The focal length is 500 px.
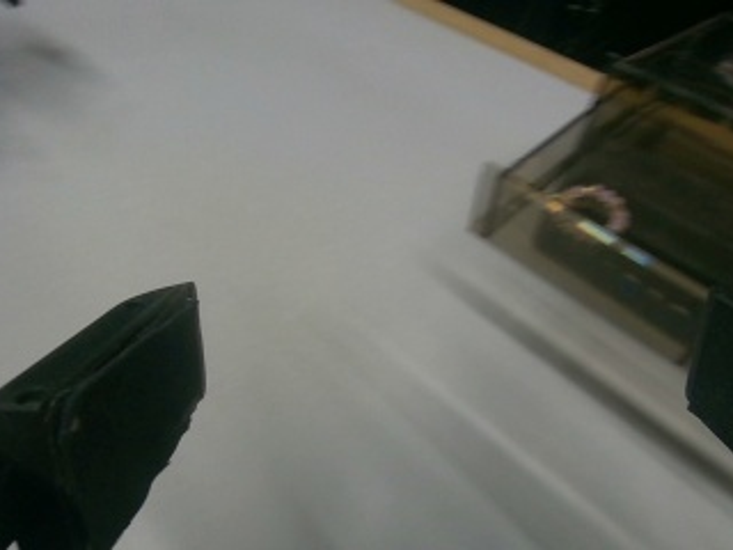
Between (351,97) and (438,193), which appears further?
(351,97)

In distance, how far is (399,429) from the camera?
0.629ft

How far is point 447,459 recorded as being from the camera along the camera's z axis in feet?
0.61

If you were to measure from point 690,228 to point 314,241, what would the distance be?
17.3 cm

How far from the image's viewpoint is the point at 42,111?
326 millimetres

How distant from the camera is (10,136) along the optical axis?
0.30 metres

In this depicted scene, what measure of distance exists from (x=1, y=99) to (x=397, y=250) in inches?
11.08

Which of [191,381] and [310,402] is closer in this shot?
[191,381]

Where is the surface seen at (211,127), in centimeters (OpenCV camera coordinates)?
(-9.9, -9.5, 32.6)

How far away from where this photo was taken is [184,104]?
1.129 feet

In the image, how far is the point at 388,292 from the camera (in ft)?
0.79

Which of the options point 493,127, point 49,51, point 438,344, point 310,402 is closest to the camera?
point 310,402

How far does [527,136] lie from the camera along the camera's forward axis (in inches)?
13.70

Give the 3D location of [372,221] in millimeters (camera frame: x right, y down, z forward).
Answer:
(4, -30, 274)

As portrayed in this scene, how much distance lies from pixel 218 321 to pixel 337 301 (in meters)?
0.05

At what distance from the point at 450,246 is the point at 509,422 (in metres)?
0.10

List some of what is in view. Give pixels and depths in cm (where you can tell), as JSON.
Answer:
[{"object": "small pinkish ring", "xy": [596, 207]}, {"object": "box", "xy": [686, 216], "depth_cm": 20.2}]

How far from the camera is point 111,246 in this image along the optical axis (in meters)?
0.25
